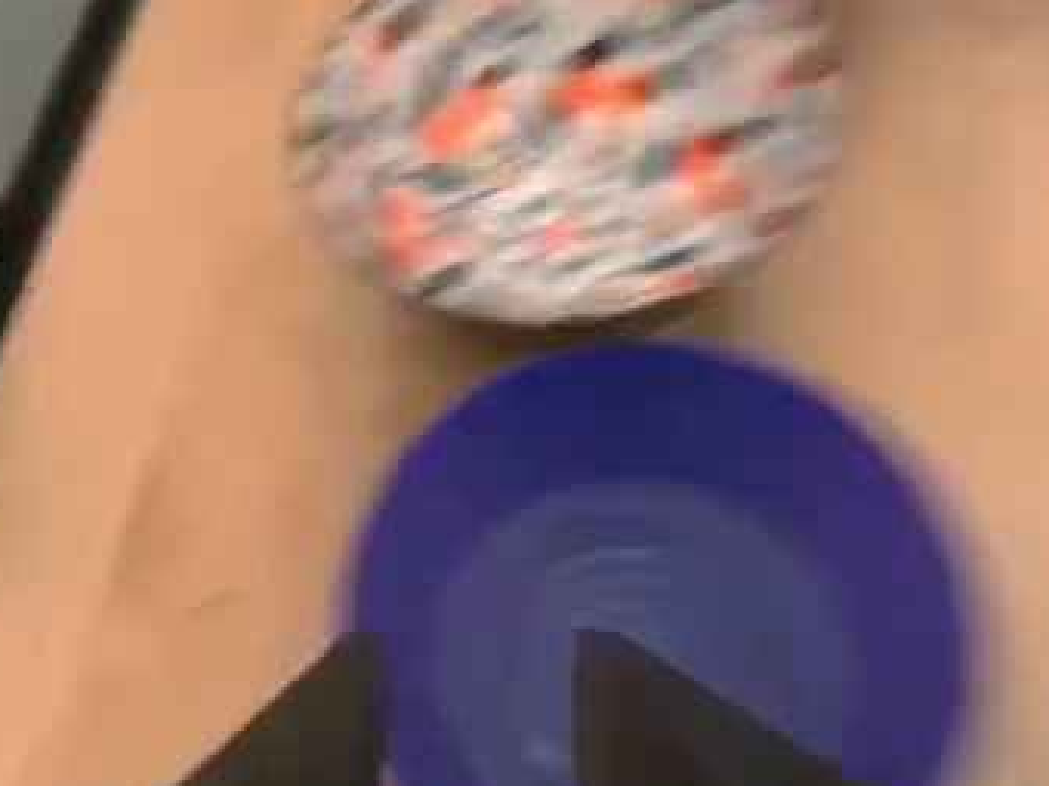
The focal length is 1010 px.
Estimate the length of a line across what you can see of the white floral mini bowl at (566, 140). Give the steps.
Real size ≈ 12.0 cm
Opposite edges: (294, 134), (834, 134)
Size in pixels = 834 - 294 = 540 px
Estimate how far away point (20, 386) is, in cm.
28.7
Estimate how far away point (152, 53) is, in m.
0.335
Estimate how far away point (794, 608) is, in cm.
22.6
